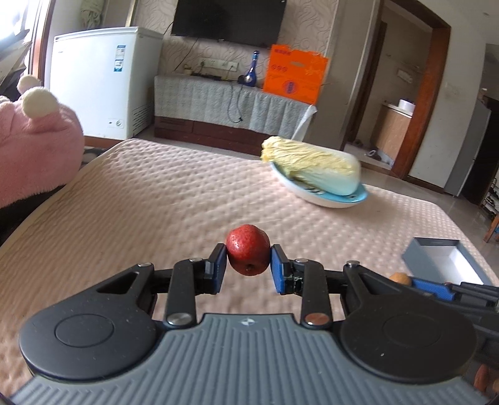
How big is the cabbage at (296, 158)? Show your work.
Real span ≈ 19.9 cm
Opposite edges: (262, 147), (360, 180)
Apparent span = √((360 - 262)² + (180 - 147)²) = 103 px
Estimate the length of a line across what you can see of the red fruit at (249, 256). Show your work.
Real span ≈ 3.4 cm
Opposite edges: (244, 224), (252, 275)
Apparent span = √((252 - 244)² + (275 - 224)²) = 52 px
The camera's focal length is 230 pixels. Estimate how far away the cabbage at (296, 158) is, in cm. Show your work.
Depth = focal length × real span / apparent span = 230 × 19.9 / 103 = 44.4 cm
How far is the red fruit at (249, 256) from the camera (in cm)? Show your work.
Depth = focal length × real span / apparent span = 230 × 3.4 / 52 = 15.0 cm
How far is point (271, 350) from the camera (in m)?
0.048
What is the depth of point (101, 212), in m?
0.259
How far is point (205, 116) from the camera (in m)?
1.654
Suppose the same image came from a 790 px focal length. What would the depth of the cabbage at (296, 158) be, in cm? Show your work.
Depth = focal length × real span / apparent span = 790 × 19.9 / 103 = 152.6 cm
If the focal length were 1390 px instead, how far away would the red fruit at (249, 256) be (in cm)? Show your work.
Depth = focal length × real span / apparent span = 1390 × 3.4 / 52 = 90.9 cm
